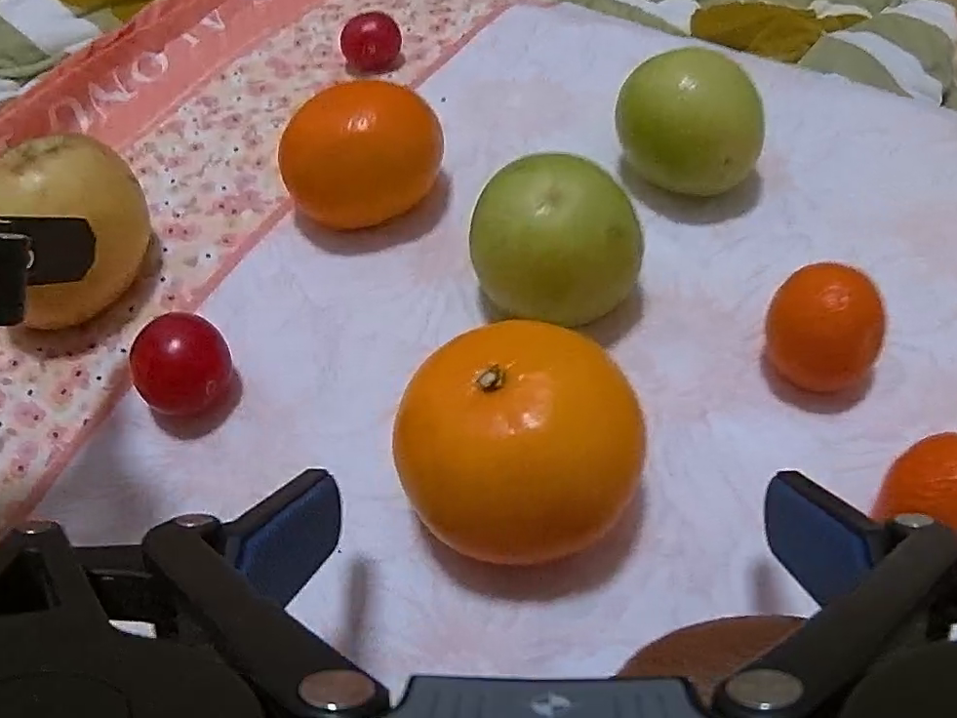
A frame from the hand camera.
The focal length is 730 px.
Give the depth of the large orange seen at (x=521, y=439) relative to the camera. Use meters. Its depth is about 0.149 m.
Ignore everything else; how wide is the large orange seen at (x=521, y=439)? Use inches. Looks like 2.2 in.
